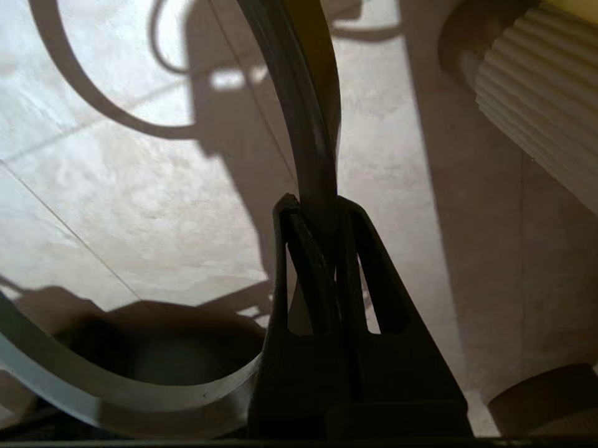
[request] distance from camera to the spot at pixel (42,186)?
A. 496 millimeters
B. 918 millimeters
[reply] A
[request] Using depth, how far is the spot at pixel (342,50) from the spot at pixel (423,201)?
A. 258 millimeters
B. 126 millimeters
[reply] A
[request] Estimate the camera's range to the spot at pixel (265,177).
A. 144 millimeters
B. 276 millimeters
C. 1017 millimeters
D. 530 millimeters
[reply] D
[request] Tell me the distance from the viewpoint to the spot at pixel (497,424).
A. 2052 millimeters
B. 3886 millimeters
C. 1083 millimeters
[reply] C
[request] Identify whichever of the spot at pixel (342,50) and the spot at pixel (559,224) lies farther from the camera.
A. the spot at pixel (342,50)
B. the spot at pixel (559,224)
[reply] B
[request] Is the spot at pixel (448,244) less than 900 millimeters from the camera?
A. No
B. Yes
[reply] B
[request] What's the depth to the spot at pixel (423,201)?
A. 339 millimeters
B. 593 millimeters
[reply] B
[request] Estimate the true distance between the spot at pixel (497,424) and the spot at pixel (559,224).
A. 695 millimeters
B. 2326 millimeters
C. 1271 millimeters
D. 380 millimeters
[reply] A
